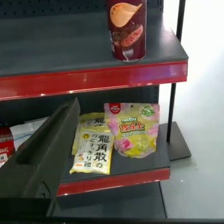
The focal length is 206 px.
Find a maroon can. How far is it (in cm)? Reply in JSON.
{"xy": [127, 28], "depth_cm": 34.1}
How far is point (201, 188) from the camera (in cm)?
122.4
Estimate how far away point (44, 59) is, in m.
0.396
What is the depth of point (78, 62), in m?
0.384
